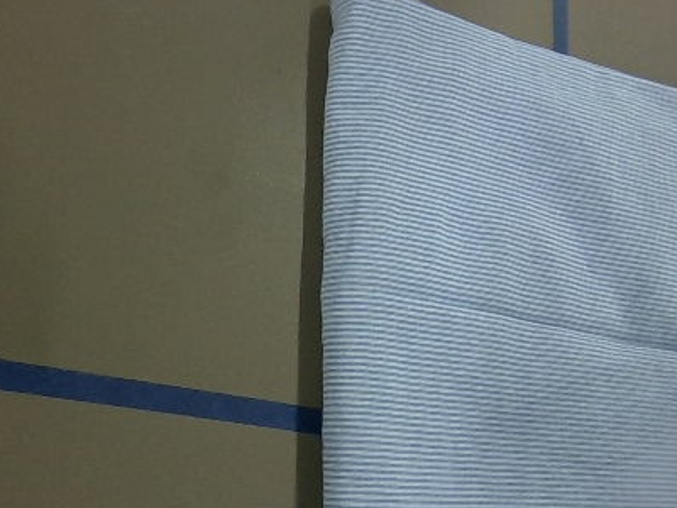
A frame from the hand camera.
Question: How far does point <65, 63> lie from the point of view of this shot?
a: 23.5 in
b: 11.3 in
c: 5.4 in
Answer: b: 11.3 in

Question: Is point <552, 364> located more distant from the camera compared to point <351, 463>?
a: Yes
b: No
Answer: a: Yes

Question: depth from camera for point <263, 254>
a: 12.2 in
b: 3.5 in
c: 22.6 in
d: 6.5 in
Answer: a: 12.2 in

